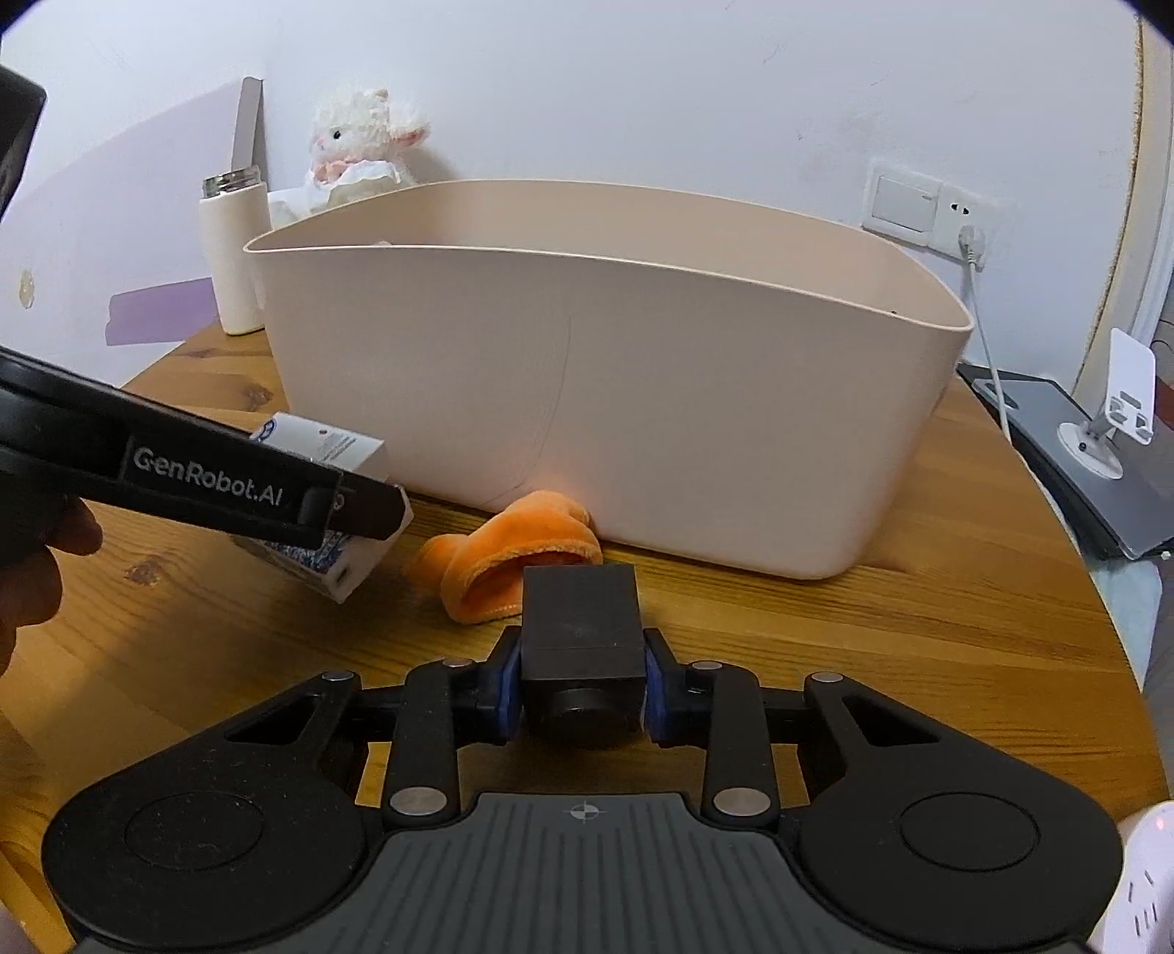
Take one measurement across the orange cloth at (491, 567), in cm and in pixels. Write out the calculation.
Real size ≈ 5.8 cm
Edges: (437, 592), (588, 524)
Size in the image = √((588 - 437)² + (592 - 524)²) = 166 px
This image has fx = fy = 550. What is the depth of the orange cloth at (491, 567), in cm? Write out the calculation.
Depth = focal length · real size / size in the image = 550 · 5.8 / 166 = 19.2 cm
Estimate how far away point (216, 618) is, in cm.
18.6
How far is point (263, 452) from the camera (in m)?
0.101
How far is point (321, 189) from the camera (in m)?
0.435
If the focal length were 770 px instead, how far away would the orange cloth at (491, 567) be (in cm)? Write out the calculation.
Depth = focal length · real size / size in the image = 770 · 5.8 / 166 = 26.9 cm
